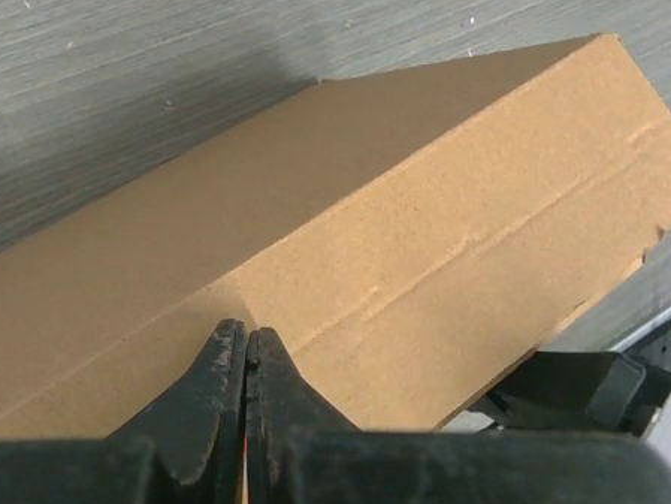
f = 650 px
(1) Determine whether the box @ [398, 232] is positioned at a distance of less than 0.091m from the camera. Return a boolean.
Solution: False
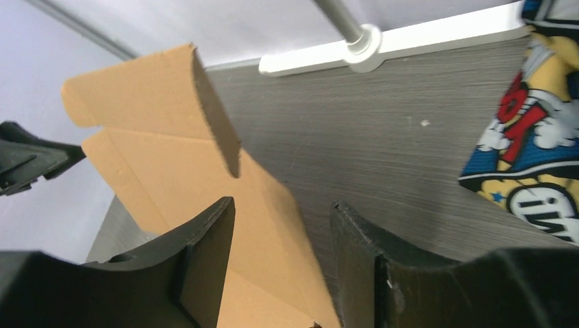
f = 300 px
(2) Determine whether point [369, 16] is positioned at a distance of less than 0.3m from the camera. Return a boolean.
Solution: False
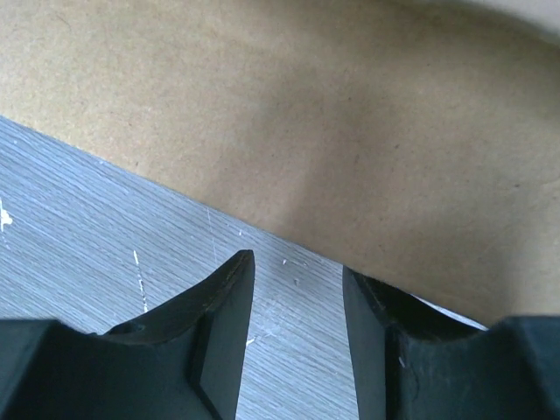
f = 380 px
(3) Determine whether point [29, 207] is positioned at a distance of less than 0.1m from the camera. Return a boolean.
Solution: False
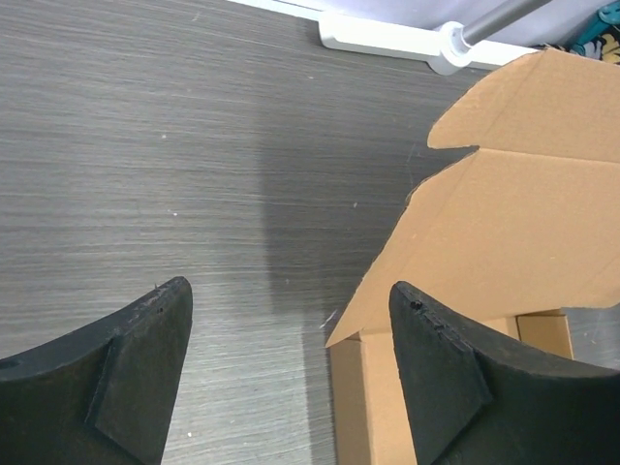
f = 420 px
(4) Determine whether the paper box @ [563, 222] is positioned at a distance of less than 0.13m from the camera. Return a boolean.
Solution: False
